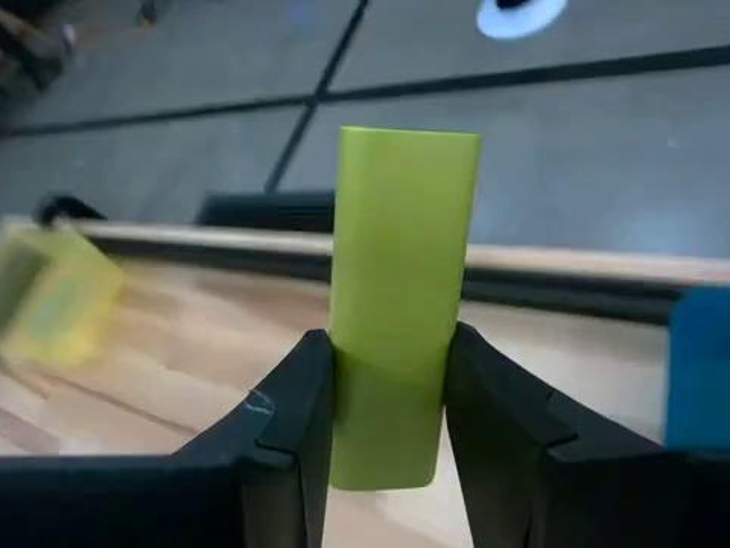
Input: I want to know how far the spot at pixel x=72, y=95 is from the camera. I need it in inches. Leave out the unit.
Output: 134.9
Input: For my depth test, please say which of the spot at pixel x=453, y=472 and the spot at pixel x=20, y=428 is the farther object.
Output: spot at pixel x=20, y=428
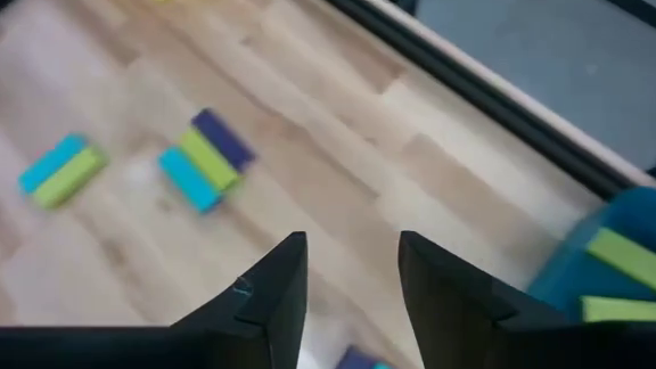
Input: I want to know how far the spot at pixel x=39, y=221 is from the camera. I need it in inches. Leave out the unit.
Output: 15.1
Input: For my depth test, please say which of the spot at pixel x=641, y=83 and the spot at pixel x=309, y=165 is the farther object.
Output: spot at pixel x=641, y=83
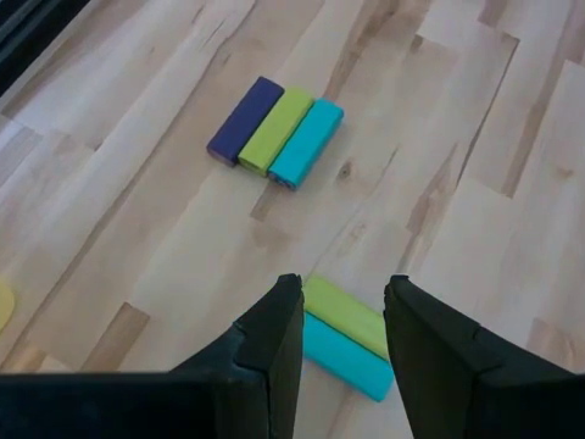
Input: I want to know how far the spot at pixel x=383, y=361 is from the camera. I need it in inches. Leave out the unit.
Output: 10.0
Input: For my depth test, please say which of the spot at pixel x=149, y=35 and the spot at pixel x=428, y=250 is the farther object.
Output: spot at pixel x=149, y=35
